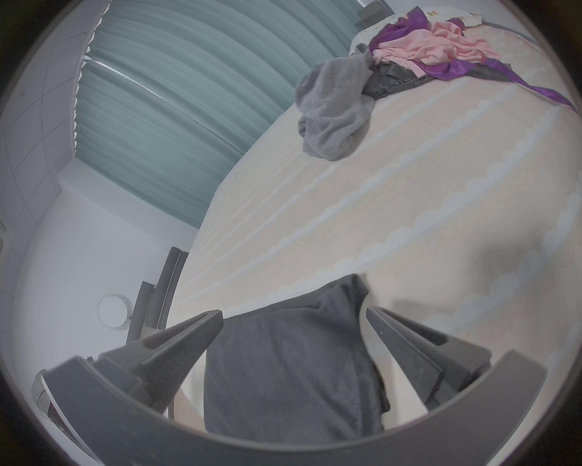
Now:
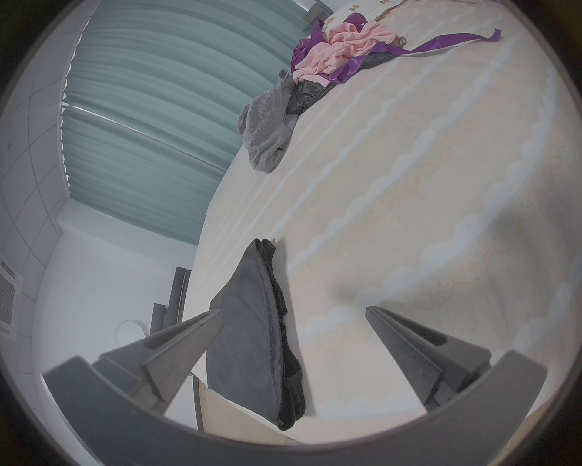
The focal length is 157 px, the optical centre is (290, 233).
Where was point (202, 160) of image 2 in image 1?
[220, 138]
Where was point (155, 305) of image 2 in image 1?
[143, 283]
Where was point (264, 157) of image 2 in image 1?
[339, 136]
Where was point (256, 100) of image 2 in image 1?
[335, 62]
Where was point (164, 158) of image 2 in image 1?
[179, 129]
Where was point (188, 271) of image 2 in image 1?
[184, 253]
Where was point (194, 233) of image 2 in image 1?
[196, 214]
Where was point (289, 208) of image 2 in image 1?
[403, 227]
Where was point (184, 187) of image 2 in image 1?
[195, 163]
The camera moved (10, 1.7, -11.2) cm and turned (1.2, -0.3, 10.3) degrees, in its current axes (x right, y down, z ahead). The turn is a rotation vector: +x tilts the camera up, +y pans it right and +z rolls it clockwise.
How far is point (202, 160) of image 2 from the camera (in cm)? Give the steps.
In image 1: (220, 138)
Lens distortion: too large to triangulate
Depth ~ 142.1 cm
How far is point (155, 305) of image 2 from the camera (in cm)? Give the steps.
In image 1: (143, 283)
Lens distortion: too large to triangulate
Depth ~ 165.0 cm
